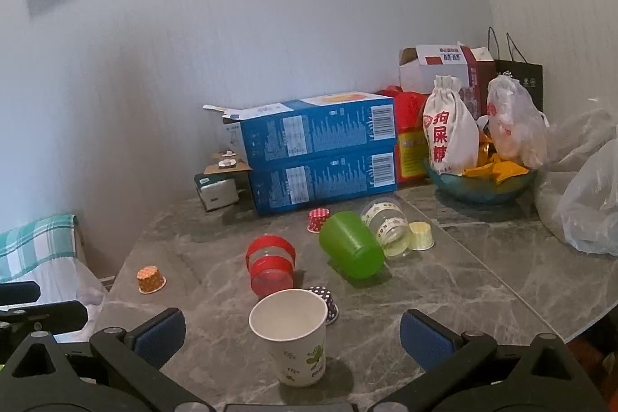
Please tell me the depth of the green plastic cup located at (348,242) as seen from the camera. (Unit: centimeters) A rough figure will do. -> The green plastic cup located at (348,242) sits about 44 centimeters away.
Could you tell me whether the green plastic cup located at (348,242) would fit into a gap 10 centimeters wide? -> Yes.
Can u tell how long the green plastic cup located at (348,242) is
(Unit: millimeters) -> I make the green plastic cup located at (348,242) about 101 millimeters.
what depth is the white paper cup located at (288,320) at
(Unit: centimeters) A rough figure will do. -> I'd say 32 centimeters.
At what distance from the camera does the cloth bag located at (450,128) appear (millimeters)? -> Its depth is about 548 millimeters.
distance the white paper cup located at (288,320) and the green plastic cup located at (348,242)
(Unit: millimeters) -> Around 163 millimeters.
